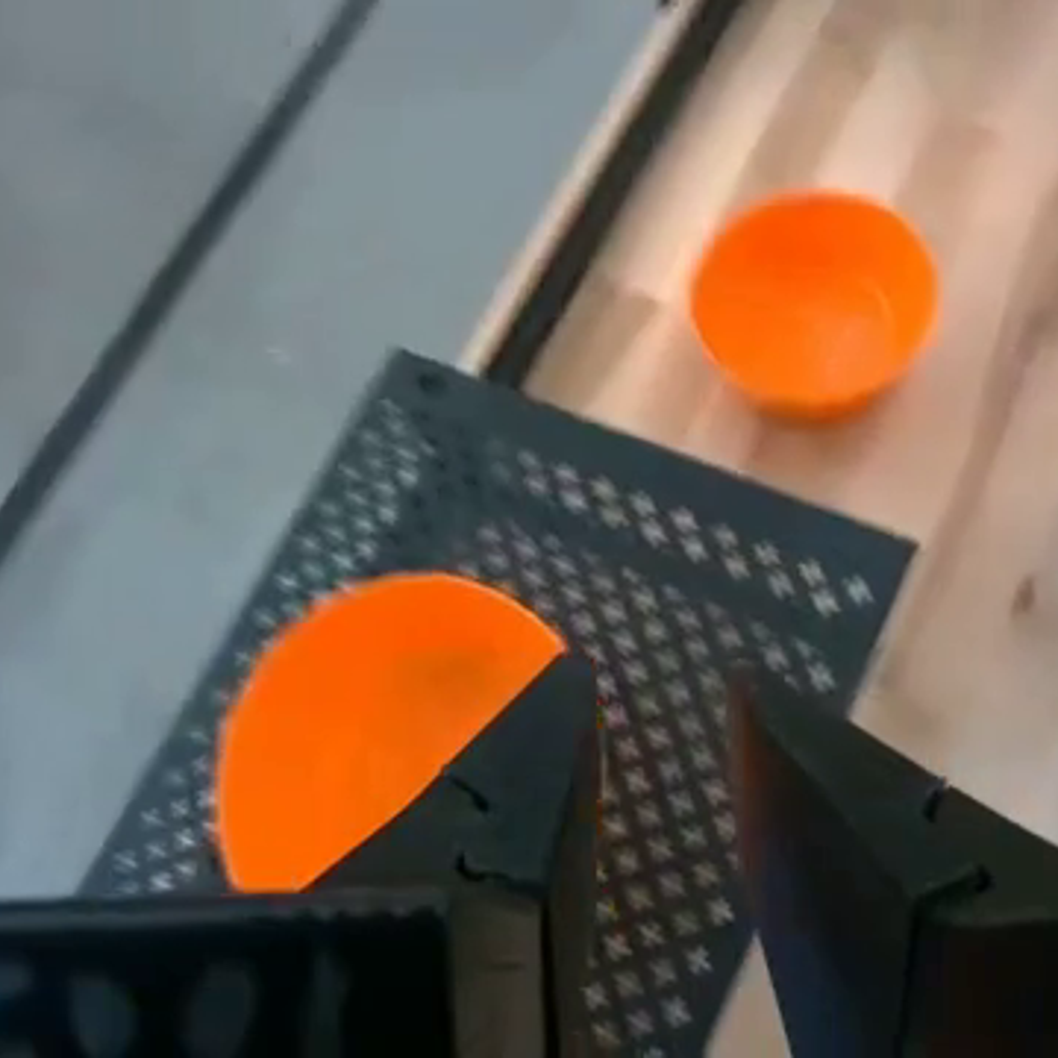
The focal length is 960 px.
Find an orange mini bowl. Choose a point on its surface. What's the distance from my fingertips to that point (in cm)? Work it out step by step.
Where the fingertips would meet: at (669, 704), depth ~ 11.0 cm
Orange mini bowl: at (818, 274), depth ~ 50.1 cm
Ahead = object depth - fingertip depth = 50.1 - 11.0 = 39.1 cm
Right of the fingertips ~ 11.5 cm
Down from the fingertips ~ -15.8 cm
Total distance = sqrt(ahead**2 + right**2 + down**2) = sqrt(39.1**2 + 11.5**2 + (-15.8)**2) = 43.7 cm
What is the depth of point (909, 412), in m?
0.48
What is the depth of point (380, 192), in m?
1.70
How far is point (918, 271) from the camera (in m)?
0.46
